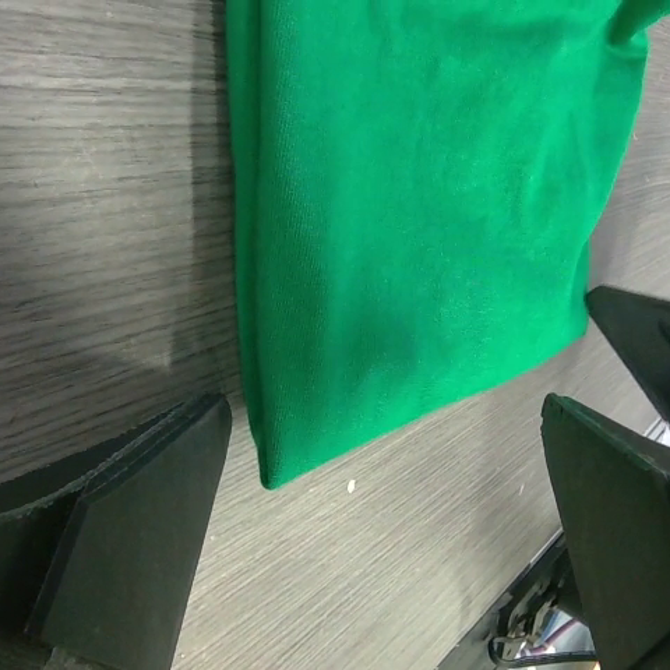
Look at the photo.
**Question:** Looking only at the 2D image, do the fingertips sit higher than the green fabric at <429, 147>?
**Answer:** No.

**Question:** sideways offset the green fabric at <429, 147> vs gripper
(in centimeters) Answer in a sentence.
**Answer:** Compared with the fingertips, the green fabric at <429, 147> sits off to the side by 1.4 centimeters right.

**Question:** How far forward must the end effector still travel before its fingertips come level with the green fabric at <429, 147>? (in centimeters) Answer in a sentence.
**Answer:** Along the gripper's pointing direction, the green fabric at <429, 147> lies ahead of the fingertips by 6.3 centimeters.

